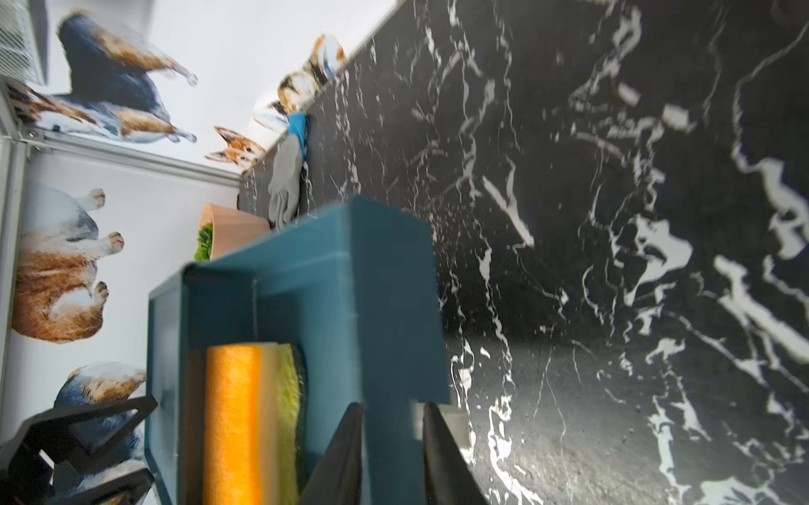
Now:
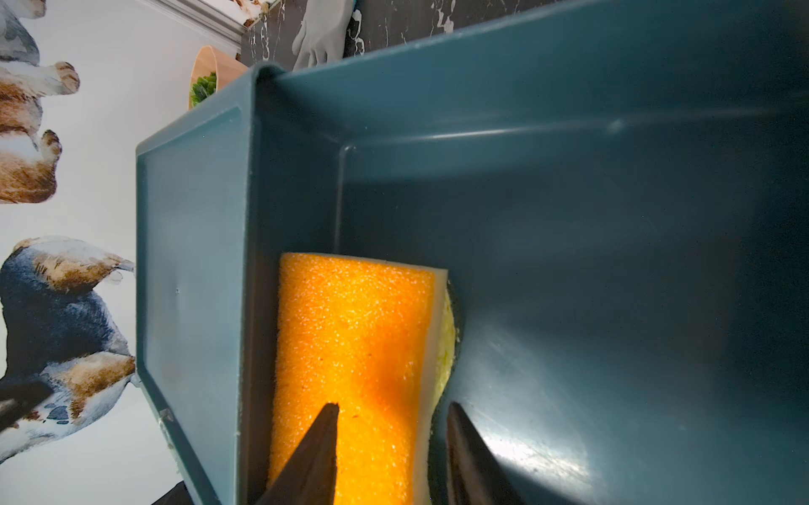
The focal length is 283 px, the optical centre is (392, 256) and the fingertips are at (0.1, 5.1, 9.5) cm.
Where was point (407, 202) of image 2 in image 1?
[287, 302]
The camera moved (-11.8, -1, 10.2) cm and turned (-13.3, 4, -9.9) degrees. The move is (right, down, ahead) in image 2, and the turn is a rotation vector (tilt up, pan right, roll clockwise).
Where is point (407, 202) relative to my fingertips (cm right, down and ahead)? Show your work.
Match in image 1: (287, 302)
Lens distortion: small
Corrected for the turn = (287, 302) rotated by (13.3, -4, 9.9) degrees = (263, 216)
Parallax in x = 263 − 407 = -144 px
Pixels from centre = 263 − 392 = -129 px
Depth = (focal length × move right − pixels from centre × move ahead) / parallax = (283 × (-11.8) − (-129) × 10.2) / (-144) = (-3339.4 − (-1315.8)) / (-144) = -2023.6 / (-144) = 14.1 cm
Right of the camera ≈ 0.7 cm
Down from the camera ≈ -2.5 cm
Offset = (right, down, depth) − fingertips = (0.7, -2.5, 14.1) − (0.1, 5.1, 9.5) = (0.6, -7.6, 4.6) cm
Between the fingers? no
